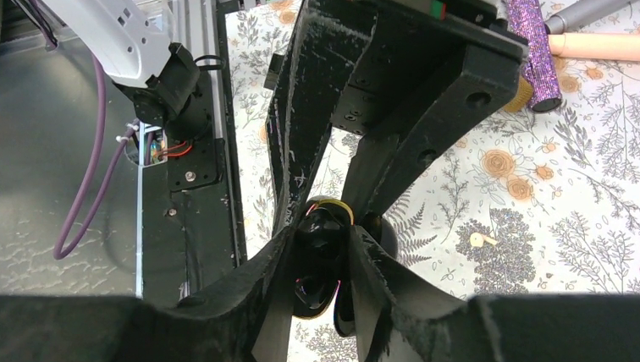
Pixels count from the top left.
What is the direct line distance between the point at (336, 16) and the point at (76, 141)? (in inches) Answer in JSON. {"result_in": 23.6}
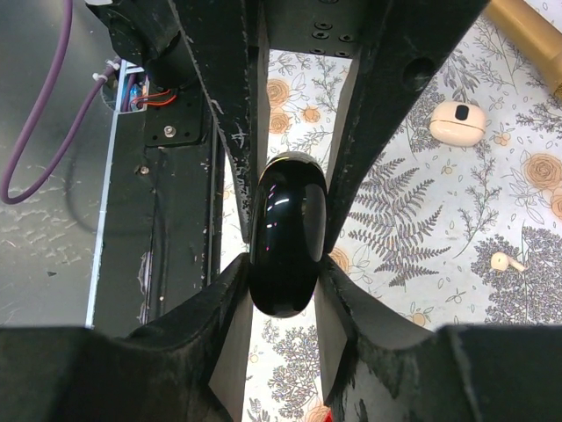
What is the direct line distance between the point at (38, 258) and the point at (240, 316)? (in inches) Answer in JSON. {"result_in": 16.6}
